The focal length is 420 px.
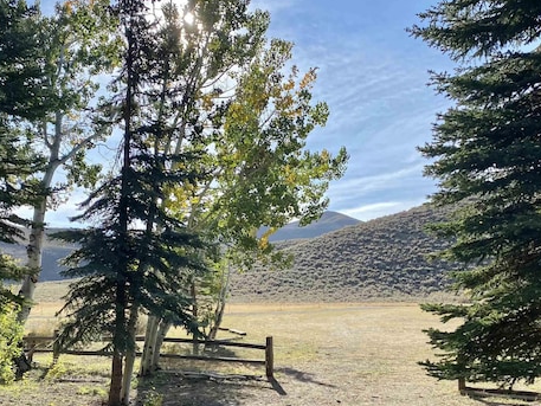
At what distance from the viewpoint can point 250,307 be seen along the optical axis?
5731 cm

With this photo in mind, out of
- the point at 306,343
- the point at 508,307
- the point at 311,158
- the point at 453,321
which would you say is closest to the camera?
the point at 508,307

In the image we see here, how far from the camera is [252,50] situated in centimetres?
1619

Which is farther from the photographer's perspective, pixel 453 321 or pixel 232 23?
pixel 453 321

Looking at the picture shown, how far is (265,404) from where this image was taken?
38.6ft

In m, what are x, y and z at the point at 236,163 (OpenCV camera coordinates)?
(-1.21, -1.37, 15.00)

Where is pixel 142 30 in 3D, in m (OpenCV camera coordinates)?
(-3.22, -4.35, 10.85)

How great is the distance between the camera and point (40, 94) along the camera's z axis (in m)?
9.92

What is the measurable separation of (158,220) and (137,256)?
3.25ft

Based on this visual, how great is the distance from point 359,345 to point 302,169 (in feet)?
38.8

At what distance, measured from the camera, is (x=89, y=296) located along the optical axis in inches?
380

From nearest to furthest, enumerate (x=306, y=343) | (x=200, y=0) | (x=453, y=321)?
1. (x=200, y=0)
2. (x=306, y=343)
3. (x=453, y=321)

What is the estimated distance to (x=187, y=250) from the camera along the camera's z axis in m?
12.1

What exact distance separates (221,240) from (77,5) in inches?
430

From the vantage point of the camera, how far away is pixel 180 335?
3148 centimetres

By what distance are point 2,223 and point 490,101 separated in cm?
1047

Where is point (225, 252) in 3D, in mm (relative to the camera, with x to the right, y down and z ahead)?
(-1920, 2132, 18070)

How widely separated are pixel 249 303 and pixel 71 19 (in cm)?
5267

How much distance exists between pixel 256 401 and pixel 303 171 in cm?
864

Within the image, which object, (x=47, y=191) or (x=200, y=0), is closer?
(x=47, y=191)

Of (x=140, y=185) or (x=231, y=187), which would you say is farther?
(x=231, y=187)

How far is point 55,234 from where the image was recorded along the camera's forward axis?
30.5 ft

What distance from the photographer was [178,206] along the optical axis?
14.8 metres
